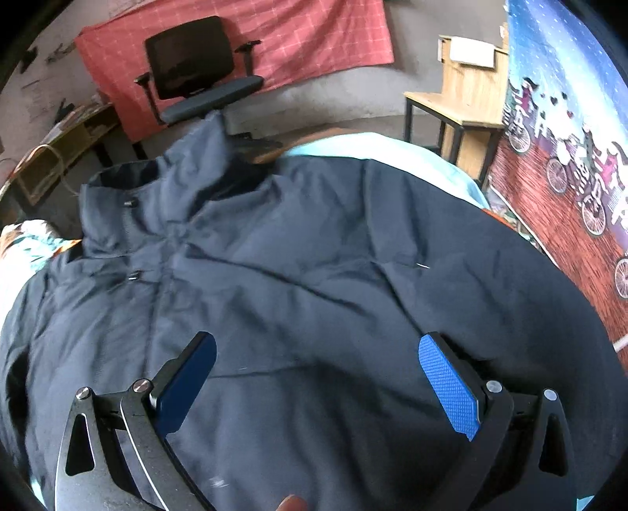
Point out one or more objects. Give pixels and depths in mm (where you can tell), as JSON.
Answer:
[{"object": "dark jacket", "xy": [314, 283], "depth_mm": 135}, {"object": "red checked cloth", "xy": [314, 43]}]

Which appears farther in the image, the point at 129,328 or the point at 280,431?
the point at 129,328

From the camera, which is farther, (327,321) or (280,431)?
(327,321)

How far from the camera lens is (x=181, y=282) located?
0.147 metres

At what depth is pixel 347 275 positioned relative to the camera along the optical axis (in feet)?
0.430

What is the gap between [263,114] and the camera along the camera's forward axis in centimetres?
133.5

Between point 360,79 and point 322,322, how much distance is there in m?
1.769

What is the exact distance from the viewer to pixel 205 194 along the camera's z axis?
0.612ft

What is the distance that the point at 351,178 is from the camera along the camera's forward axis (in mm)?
170

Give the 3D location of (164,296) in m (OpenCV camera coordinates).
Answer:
(-0.103, 0.021, 0.140)

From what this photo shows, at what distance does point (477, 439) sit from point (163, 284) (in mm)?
189

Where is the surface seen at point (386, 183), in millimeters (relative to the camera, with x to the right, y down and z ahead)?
(50, -57, 158)

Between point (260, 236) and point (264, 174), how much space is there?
0.070 meters

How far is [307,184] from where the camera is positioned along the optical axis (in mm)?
177

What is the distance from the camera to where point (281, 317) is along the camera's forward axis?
12.4 centimetres

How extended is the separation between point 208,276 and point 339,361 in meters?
0.099

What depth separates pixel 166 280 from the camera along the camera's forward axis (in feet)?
0.493

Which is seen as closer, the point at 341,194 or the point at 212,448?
the point at 212,448
